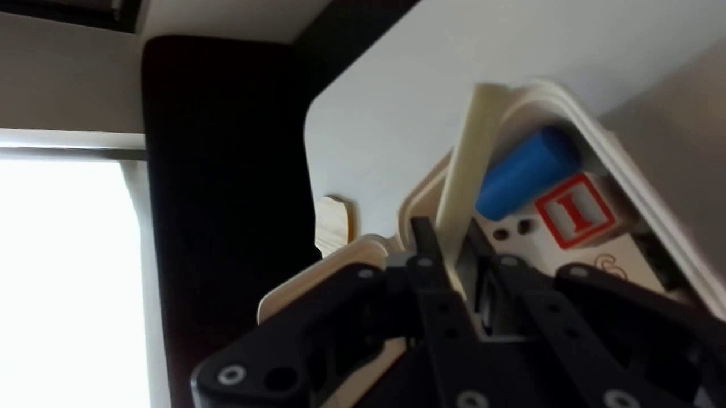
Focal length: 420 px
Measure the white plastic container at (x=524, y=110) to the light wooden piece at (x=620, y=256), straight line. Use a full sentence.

The vector from the white plastic container at (x=524, y=110) to the light wooden piece at (x=620, y=256) has a length of 9 cm.

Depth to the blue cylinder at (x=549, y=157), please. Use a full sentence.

The scene depth at the blue cylinder at (x=549, y=157) is 22 cm.

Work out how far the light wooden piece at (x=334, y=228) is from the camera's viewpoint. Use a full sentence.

The depth of the light wooden piece at (x=334, y=228) is 45 cm.

